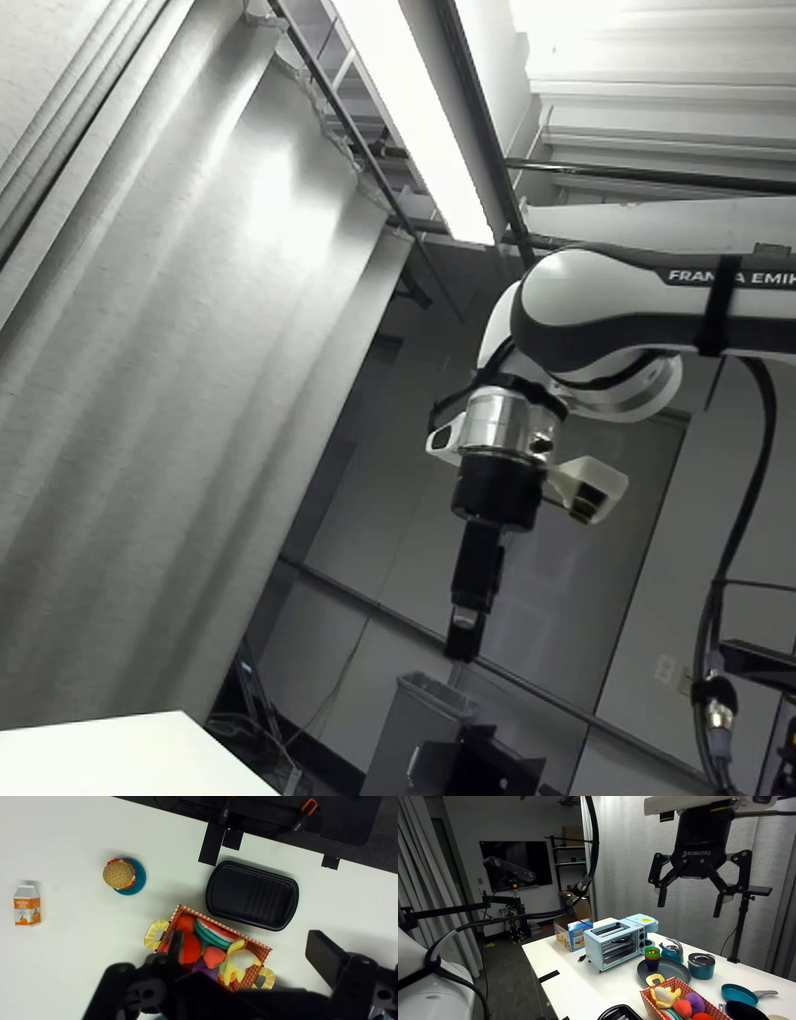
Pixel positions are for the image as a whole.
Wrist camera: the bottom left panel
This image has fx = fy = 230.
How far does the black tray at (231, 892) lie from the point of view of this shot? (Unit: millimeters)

644 mm

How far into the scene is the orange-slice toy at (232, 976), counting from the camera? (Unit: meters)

0.60 m

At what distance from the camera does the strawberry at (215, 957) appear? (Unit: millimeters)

546 mm

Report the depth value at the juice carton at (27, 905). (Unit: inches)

23 in

